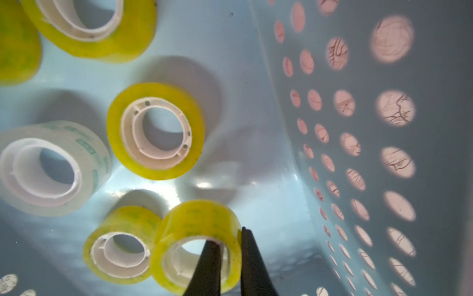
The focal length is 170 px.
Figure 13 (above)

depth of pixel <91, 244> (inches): 4.1
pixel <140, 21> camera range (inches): 3.0
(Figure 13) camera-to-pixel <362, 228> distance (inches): 3.0
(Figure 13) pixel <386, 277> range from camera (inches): 2.9
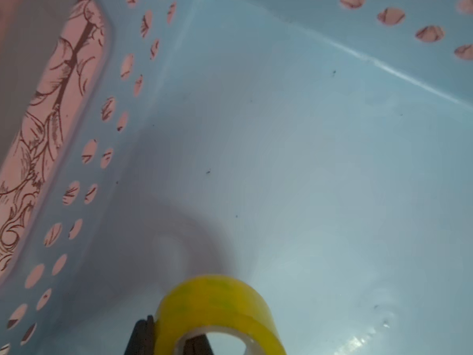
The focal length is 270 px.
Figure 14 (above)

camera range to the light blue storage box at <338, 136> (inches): 5.1
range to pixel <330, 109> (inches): 5.1
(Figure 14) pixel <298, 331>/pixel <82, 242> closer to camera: pixel <82, 242>
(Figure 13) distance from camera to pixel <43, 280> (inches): 4.4
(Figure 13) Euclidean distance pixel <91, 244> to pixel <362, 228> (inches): 6.0
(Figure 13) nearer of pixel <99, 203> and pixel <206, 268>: pixel <206, 268>
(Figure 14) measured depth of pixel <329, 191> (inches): 5.1
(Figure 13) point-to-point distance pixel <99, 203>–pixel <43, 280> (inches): 2.4
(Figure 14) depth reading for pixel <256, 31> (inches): 4.9
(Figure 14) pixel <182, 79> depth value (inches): 4.7
